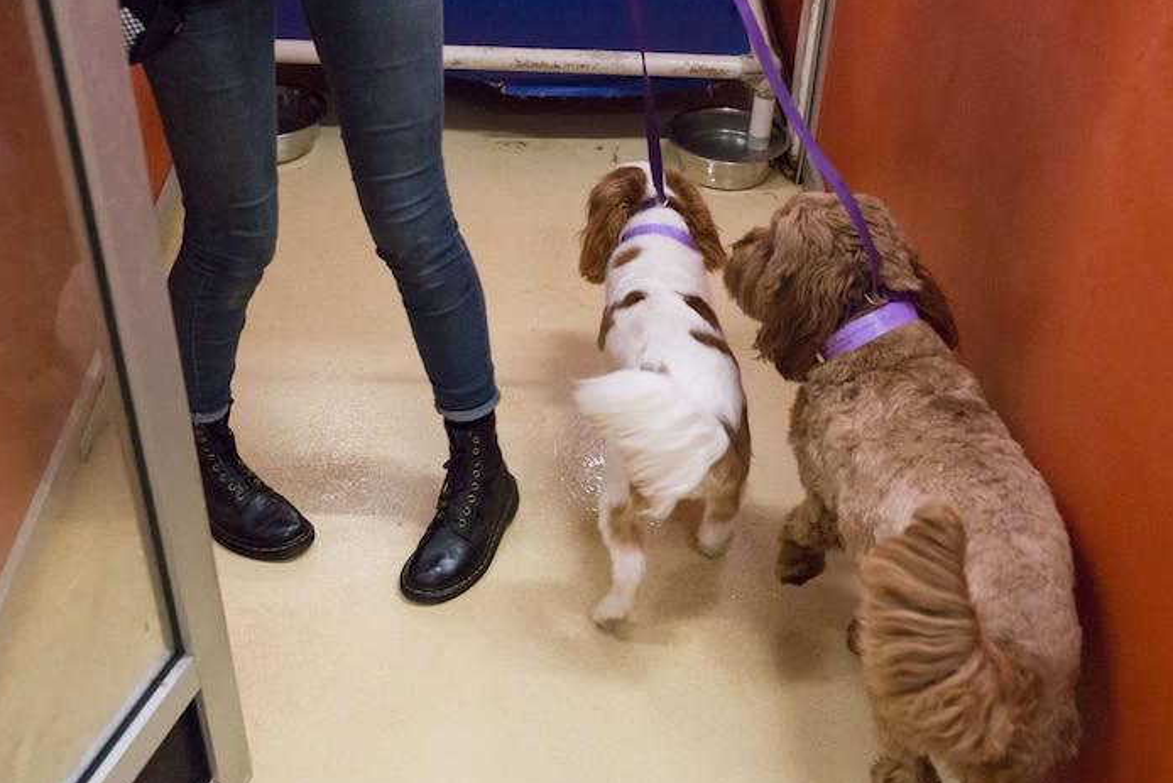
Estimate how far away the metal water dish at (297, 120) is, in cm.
303.1
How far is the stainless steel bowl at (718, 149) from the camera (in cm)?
300.2
